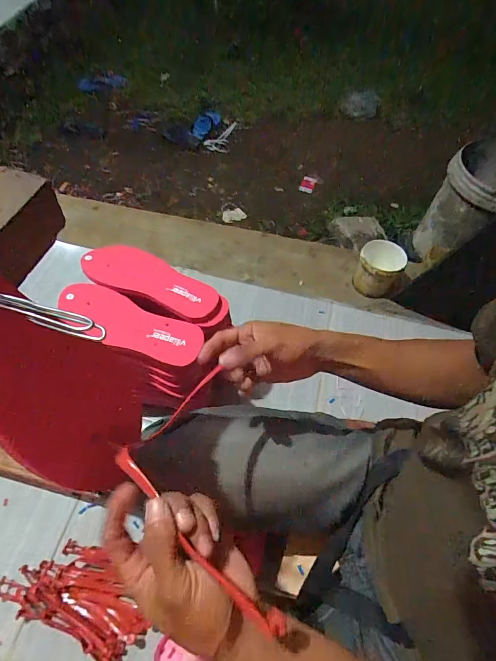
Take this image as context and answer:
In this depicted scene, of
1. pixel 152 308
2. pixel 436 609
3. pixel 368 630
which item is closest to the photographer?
pixel 436 609

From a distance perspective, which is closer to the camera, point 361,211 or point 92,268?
point 92,268

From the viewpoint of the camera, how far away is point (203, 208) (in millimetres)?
1698

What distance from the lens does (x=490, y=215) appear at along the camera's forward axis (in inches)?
39.66

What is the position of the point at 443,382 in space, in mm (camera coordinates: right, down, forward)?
(210, 56, 377)

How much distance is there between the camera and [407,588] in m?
0.349

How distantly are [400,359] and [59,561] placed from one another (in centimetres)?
61.6

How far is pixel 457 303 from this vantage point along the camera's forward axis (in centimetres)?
100.9

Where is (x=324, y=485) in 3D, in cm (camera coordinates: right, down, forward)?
(9.2, 18.8, 42.7)

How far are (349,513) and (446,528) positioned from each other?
111 mm

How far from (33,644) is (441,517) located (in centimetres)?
62.4

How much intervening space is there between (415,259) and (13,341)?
1.171m

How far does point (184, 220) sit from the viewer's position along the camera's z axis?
116.6 cm

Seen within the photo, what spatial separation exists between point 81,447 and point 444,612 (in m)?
0.348

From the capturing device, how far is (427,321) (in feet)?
2.889

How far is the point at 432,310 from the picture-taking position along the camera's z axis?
1.036 m

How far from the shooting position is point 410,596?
1.127 ft

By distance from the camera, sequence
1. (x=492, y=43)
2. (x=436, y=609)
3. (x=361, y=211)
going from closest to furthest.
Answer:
(x=436, y=609), (x=492, y=43), (x=361, y=211)

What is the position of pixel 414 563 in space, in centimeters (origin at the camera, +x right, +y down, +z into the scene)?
(16.8, 23.5, 35.5)

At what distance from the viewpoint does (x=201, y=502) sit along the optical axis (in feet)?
0.831

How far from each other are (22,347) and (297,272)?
0.983 m

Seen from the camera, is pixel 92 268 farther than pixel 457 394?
Yes

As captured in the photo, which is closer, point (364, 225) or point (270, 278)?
point (270, 278)
